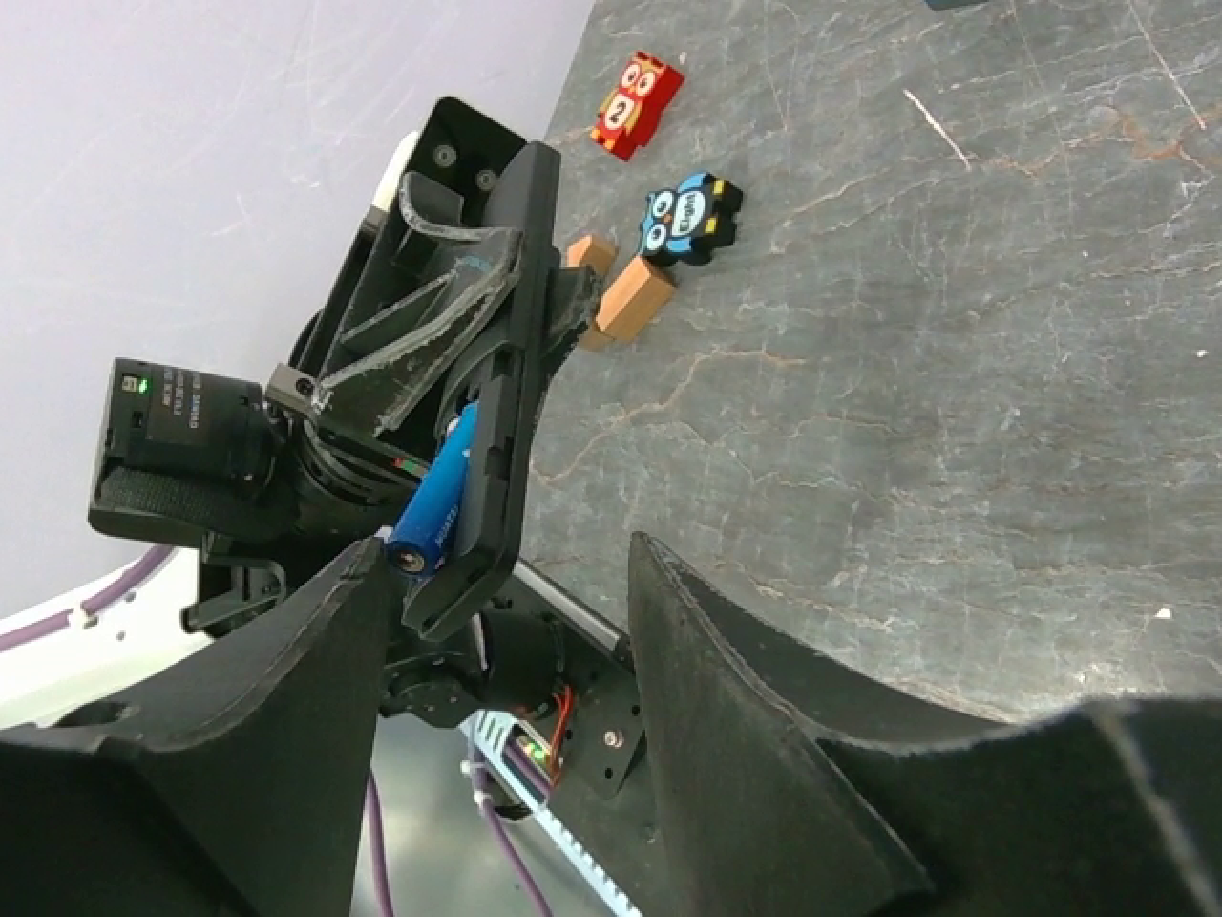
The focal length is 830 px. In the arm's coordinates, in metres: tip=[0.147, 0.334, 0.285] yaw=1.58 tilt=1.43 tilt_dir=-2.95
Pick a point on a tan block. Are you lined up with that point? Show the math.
Tan block: pixel (640, 291)
Going straight down, the gripper lands at: (507, 555)
Error right in the image ≈ -0.174 m, after correcting for the viewing angle (in raw pixels, the point is right of the landing spot)
Error up in the image ≈ 0.276 m
Image right, in the arm's axes = (cos(yaw), sin(yaw)) = (cos(1.58), sin(1.58)) = (-0.009, 1.000)
Image up, in the arm's axes = (-sin(yaw), cos(yaw)) = (-1.000, -0.009)
Move = error right × image right + error up × image up = -0.174 × (-0.009, 1.000) + 0.276 × (-1.000, -0.009) = (-0.274, -0.176) m
Target = tip + move = (0.147, 0.334) + (-0.274, -0.176) = (-0.127, 0.158) m
Length of the move = √((-0.274)² + (-0.176)²) = 0.326 m
Lined up (within 0.02 m)? 0.326 ≥ 0.02, so no
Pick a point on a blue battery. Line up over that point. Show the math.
Blue battery: pixel (415, 545)
Going straight down, the gripper lands at: (507, 555)
Error right in the image ≈ -0.015 m
Error up in the image ≈ 0.004 m
Image right, in the arm's axes = (cos(yaw), sin(yaw)) = (cos(1.58), sin(1.58)) = (-0.009, 1.000)
Image up, in the arm's axes = (-sin(yaw), cos(yaw)) = (-1.000, -0.009)
Move = error right × image right + error up × image up = -0.015 × (-0.009, 1.000) + 0.004 × (-1.000, -0.009) = (-0.004, -0.015) m
Target = tip + move = (0.147, 0.334) + (-0.004, -0.015) = (0.143, 0.319) m
Length of the move = √((-0.004)² + (-0.015)²) = 0.016 m
Lined up before moving (within 0.02 m)? 0.016 < 0.02, so yes
